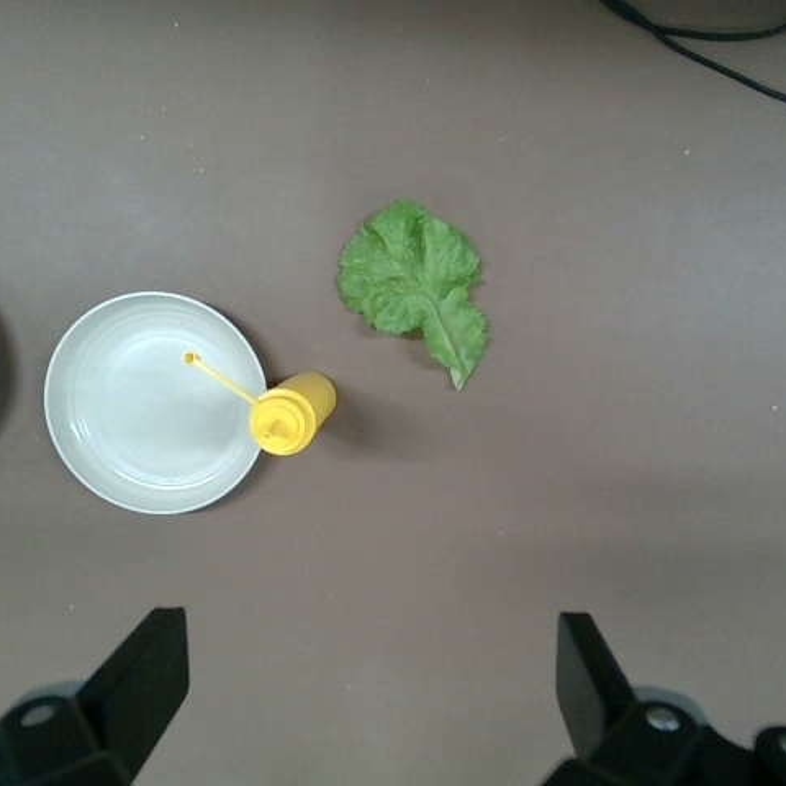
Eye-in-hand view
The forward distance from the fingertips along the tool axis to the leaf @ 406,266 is 41 centimeters.
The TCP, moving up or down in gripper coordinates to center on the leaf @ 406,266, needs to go 13 centimeters up.
